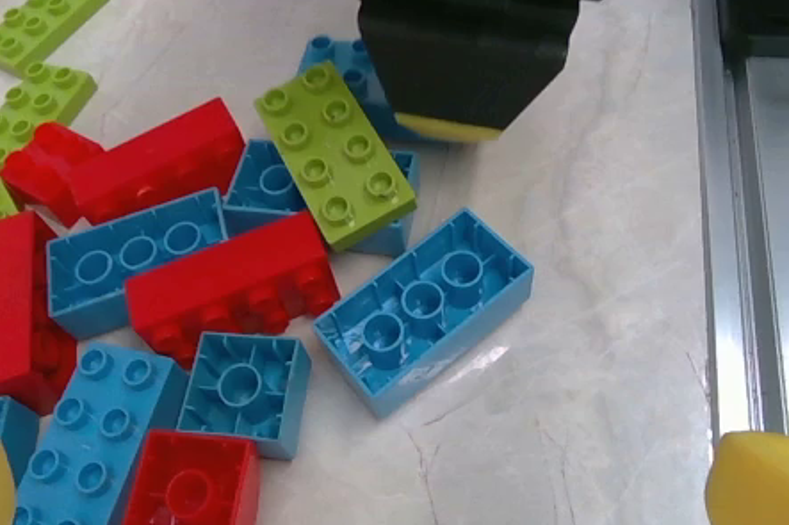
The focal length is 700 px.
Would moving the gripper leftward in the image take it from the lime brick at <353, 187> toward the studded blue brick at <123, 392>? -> Yes.
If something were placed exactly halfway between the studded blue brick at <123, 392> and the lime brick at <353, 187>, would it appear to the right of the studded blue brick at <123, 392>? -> Yes.
